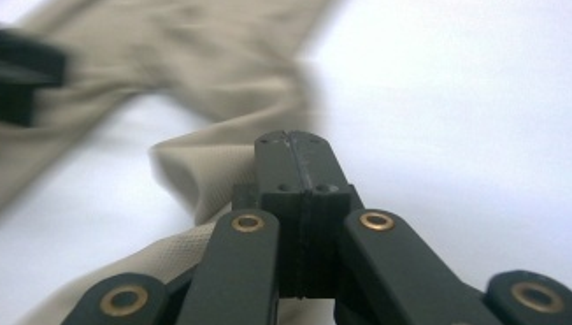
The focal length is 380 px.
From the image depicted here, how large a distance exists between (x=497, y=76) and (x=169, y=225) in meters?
0.199

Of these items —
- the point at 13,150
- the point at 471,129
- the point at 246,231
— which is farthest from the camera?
the point at 13,150

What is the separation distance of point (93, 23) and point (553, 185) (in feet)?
1.176

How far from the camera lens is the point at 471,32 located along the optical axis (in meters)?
0.255

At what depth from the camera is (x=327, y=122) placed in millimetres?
220

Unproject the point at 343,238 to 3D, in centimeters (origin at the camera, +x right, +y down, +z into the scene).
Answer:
(1.1, 1.5, 7.5)

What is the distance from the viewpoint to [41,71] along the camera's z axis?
0.191 m

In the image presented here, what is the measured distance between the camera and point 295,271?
82 millimetres

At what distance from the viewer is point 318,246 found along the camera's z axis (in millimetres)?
81

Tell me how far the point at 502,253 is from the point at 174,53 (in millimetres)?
245

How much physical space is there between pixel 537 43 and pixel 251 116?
0.179 metres

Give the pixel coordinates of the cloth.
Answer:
[197,173]

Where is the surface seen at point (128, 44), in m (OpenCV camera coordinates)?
(-0.128, -0.096, 0.304)

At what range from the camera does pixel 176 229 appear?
0.185 meters

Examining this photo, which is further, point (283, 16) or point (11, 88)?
point (283, 16)

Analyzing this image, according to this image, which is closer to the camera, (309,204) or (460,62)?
(309,204)

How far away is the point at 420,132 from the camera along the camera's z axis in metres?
0.206

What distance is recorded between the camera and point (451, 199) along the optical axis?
0.178 m
